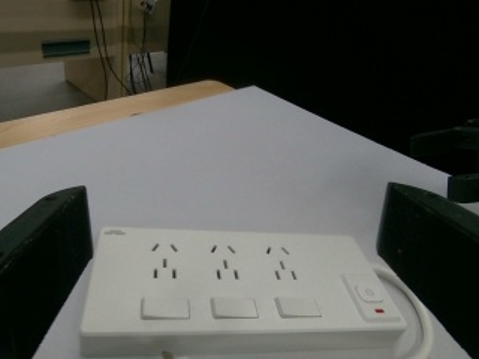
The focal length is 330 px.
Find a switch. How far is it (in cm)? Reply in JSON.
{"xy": [159, 308], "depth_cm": 19.8}
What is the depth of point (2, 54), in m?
1.223
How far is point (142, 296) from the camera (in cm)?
20.4
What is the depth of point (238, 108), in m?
0.536
